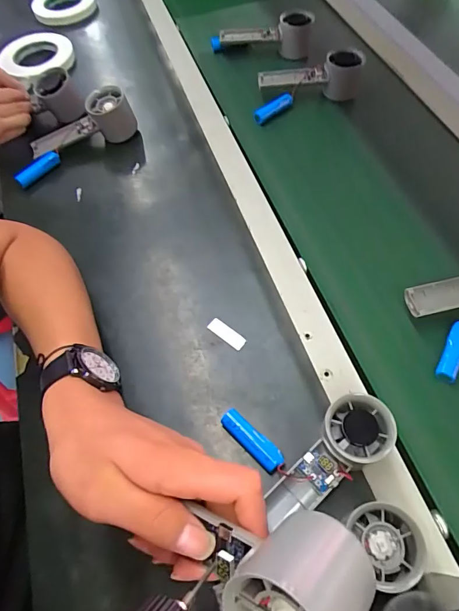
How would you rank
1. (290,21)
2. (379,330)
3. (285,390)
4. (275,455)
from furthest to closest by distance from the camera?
(290,21), (379,330), (285,390), (275,455)

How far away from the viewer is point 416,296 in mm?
445

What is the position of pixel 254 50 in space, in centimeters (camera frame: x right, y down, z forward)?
(4.2, -43.8, 71.0)

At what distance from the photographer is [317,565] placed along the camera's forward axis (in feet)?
0.673

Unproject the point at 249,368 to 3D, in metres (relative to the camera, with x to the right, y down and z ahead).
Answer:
(0.020, 0.066, 0.434)

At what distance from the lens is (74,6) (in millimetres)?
780

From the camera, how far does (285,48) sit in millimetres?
707

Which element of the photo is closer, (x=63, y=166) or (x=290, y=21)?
(x=63, y=166)

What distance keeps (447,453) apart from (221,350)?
242 millimetres

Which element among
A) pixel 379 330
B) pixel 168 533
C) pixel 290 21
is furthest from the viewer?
pixel 290 21

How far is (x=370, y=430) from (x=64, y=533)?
0.923 feet

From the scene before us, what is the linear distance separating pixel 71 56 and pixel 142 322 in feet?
1.801

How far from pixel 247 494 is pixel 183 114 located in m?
0.591

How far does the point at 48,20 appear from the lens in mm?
776

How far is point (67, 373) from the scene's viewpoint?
0.965 ft

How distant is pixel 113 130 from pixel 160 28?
1.109 ft

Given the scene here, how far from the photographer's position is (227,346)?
17.58 inches

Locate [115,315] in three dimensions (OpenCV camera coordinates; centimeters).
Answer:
(-13.3, 1.2, 48.0)

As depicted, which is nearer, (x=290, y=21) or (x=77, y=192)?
(x=77, y=192)

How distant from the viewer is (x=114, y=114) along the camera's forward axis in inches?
22.84

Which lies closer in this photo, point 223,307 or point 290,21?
point 223,307

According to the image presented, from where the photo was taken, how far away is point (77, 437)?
0.807 feet

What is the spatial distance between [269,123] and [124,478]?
553 mm
